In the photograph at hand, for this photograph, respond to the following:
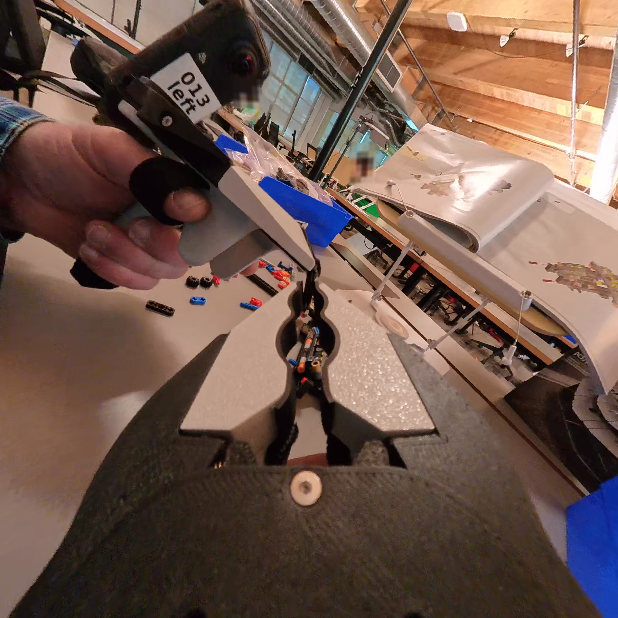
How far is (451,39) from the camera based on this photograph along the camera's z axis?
4.32 m

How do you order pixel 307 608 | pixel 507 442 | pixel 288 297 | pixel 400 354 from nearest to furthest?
pixel 307 608 < pixel 400 354 < pixel 288 297 < pixel 507 442

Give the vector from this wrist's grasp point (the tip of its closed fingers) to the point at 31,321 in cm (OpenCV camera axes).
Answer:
(-18.3, 2.3, 1.8)

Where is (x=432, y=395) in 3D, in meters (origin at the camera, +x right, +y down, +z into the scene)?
(0.034, 0.024, 0.072)

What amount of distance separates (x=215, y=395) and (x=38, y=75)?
87.8 cm

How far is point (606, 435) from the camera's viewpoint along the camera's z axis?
0.40 metres

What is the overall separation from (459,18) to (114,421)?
5163mm

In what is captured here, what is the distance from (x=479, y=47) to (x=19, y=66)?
5814mm

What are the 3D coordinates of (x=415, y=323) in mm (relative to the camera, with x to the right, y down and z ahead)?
(247, 33, 605)

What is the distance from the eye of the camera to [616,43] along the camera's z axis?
1986 millimetres

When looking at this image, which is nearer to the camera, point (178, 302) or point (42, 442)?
point (42, 442)

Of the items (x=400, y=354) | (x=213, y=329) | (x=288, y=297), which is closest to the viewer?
(x=400, y=354)

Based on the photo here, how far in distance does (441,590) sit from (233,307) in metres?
0.28

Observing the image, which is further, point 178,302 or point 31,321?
point 178,302

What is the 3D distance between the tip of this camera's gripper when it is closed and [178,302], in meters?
0.17

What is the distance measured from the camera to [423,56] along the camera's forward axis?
479.3 centimetres

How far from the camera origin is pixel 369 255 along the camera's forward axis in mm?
3576

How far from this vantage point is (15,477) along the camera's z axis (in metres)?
0.12

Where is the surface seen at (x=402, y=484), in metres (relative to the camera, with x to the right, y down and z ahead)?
(0.018, 0.034, 0.050)

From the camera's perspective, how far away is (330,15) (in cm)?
403.3

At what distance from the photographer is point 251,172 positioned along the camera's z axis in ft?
1.79

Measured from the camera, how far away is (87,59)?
57.5 cm

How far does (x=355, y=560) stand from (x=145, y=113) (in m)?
0.18

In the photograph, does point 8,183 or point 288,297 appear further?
point 8,183

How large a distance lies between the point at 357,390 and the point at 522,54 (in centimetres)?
597.4

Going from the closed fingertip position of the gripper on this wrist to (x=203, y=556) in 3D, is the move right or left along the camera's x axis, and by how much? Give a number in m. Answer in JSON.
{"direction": "left", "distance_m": 0.017}

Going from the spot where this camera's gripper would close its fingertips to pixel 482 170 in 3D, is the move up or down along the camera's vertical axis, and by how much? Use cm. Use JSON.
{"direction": "up", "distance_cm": 20.7}
